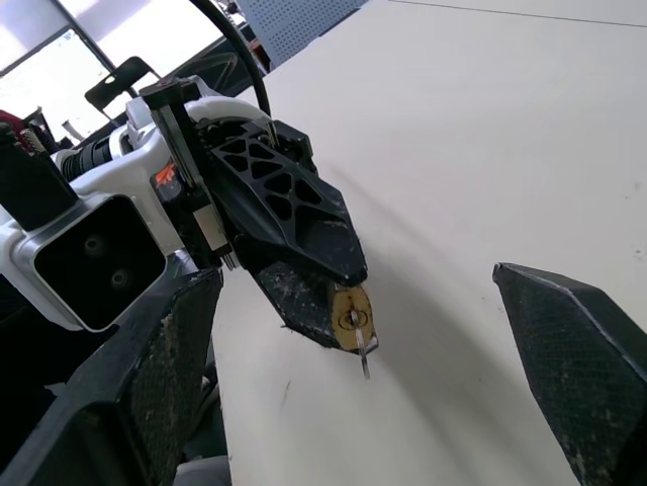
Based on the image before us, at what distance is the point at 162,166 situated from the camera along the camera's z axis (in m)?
0.15

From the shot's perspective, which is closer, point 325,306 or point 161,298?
point 161,298

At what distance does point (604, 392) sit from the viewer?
62mm

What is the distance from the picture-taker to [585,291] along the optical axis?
72mm

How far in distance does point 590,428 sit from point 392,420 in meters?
0.14

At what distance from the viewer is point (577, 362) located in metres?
0.07

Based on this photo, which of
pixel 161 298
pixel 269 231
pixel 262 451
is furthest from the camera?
pixel 262 451

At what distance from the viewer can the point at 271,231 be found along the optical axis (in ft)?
0.34

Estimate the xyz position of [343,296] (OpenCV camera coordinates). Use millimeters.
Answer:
(6, 13, 100)

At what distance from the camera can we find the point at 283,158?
0.12 metres

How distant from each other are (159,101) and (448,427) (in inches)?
6.82

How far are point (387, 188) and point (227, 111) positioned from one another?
17.9 centimetres

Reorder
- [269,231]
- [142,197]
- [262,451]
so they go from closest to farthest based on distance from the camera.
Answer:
[269,231] < [142,197] < [262,451]

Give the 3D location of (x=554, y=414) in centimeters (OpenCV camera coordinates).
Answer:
(4.5, 3.3, 7.5)

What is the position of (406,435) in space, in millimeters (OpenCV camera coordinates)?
(40, 89, 183)

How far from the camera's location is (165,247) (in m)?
0.16

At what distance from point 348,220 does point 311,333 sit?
0.04 meters

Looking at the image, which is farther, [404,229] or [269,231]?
[404,229]

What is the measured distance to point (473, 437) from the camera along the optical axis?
169 mm

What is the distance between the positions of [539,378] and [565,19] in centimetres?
38.0

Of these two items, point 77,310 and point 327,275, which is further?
point 77,310

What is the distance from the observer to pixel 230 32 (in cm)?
15.6

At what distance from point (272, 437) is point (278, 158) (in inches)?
6.50
